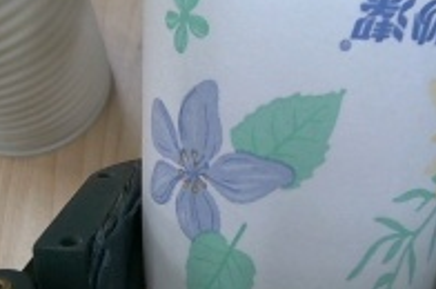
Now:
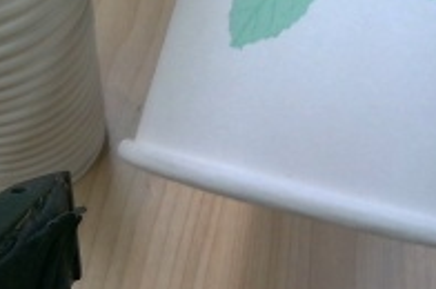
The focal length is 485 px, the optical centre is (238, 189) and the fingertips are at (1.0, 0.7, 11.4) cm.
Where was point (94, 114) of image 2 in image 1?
[93, 66]
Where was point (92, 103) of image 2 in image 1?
[89, 56]
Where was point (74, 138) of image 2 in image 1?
[77, 91]
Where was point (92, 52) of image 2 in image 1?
out of view
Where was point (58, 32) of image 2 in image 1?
out of view
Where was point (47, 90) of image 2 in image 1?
[43, 49]
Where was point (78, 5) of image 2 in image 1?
out of view
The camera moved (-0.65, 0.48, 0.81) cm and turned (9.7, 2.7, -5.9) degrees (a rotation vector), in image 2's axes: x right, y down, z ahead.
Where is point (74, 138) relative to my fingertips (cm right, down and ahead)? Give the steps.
Match in image 1: (77, 91)
Lens distortion: small, but there's too little parallax to triangulate reliably
Depth by eye ≈ 17.9 cm
Right of the camera = (x - centre x) * depth / focal length = (74 - 238) * 17.9 / 485 = -6.1 cm
Down from the camera = (y - centre y) * depth / focal length = (138 - 189) * 17.9 / 485 = -1.9 cm
Offset = (right, down, depth) - fingertips = (-6.1, -1.9, 17.9) - (1.0, 0.7, 11.4) = (-7.1, -2.6, 6.5) cm
Would the fingertips close on that exact spot? no
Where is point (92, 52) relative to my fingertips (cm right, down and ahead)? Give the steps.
Match in image 1: out of view, so can't triangulate
Depth by eye ≈ 16.2 cm
Right of the camera = (x - centre x) * depth / focal length = (92 - 238) * 16.2 / 485 = -4.9 cm
Down from the camera = (y - centre y) * depth / focal length = (52 - 189) * 16.2 / 485 = -4.6 cm
Offset = (right, down, depth) - fingertips = (-4.9, -4.6, 16.2) - (1.0, 0.7, 11.4) = (-5.9, -5.3, 4.8) cm
Would the fingertips close on that exact spot? no
